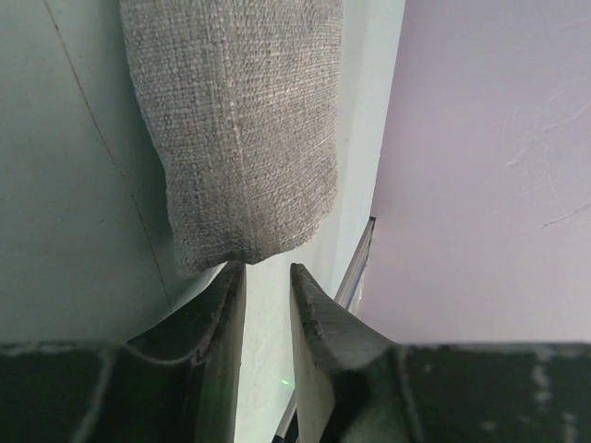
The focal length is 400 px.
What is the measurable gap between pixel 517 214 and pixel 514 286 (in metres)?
0.127

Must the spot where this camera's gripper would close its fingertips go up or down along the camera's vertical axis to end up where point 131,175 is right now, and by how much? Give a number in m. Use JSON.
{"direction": "up", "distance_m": 0.029}

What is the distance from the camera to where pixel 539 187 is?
528 mm

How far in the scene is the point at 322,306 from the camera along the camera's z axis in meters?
0.097

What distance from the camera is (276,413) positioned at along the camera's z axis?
1.017 ft

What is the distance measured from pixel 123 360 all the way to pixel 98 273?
0.199 ft

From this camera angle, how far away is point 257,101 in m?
0.080

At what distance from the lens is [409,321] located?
73.6 centimetres

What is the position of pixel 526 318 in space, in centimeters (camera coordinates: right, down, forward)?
(36.0, 15.2, 63.8)

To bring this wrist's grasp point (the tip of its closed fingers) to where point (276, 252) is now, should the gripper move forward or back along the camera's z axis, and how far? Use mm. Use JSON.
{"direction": "back", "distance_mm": 54}

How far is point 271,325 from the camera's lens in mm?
238

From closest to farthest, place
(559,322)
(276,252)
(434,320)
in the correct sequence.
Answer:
(276,252), (559,322), (434,320)

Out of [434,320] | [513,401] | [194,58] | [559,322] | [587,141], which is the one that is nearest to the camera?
[513,401]

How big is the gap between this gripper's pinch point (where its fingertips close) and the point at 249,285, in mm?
39

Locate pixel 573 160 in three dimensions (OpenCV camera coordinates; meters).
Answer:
(0.335, -0.074, 0.497)

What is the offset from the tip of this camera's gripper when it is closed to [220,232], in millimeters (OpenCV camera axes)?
(-6, -16, -63)

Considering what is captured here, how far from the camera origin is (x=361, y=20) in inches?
10.38

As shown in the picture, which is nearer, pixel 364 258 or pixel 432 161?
pixel 432 161

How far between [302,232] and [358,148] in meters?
0.284

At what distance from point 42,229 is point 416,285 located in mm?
679

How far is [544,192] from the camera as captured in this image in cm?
53.0

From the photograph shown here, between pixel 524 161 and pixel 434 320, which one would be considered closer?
pixel 524 161

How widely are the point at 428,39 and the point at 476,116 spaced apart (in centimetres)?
11.4

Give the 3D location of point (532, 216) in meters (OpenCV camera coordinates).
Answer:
(0.319, -0.007, 0.552)

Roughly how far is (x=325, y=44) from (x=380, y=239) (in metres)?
0.585

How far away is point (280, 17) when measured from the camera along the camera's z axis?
81 millimetres

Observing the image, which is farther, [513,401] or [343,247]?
[343,247]
